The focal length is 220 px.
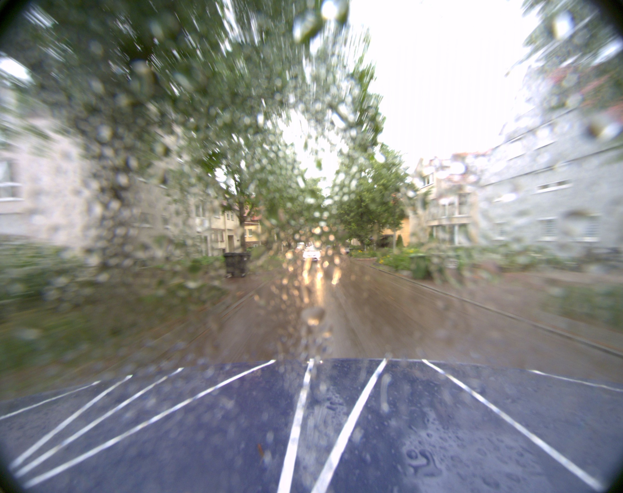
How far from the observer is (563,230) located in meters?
11.0

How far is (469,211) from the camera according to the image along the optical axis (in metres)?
20.1

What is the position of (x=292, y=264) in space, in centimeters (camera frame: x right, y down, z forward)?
(-180, 142, 1967)

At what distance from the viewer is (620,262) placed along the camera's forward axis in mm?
8818

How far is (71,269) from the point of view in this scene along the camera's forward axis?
6.10 meters

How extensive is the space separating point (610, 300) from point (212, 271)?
15476mm

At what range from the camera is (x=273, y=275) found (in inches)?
497

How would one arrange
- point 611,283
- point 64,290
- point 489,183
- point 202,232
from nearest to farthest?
point 64,290 → point 611,283 → point 489,183 → point 202,232

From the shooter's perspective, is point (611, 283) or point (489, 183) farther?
point (489, 183)

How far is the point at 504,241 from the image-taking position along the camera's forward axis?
14579mm

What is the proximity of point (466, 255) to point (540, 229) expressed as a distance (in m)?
4.30

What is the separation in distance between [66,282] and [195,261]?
7.58 m

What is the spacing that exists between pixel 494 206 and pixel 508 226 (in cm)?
184

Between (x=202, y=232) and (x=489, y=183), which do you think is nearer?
(x=489, y=183)

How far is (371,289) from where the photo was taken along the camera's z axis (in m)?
8.32

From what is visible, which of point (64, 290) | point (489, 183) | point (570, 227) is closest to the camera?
point (64, 290)

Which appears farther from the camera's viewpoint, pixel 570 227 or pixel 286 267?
pixel 286 267

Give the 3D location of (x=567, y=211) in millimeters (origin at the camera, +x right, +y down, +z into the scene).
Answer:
(12616, -1864, 10851)

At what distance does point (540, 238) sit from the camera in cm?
1225

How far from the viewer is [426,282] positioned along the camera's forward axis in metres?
8.94

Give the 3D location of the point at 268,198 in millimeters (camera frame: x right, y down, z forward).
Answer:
(-2839, -3232, 13973)

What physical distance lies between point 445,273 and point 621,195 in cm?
828

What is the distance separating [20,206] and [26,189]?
932mm
